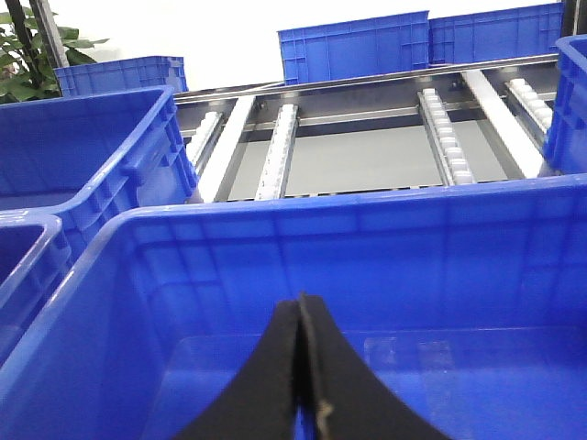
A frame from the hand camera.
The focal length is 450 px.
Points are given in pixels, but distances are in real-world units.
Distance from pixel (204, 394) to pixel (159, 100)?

It comes to 0.400 metres.

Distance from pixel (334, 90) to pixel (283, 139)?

It comes to 0.217 metres.

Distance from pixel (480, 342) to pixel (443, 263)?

It comes to 0.096 metres.

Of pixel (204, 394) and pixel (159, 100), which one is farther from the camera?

My answer is pixel (159, 100).

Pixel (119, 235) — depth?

Roughly 0.387 metres.

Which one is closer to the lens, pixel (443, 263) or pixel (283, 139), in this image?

Pixel (443, 263) is the nearer one.

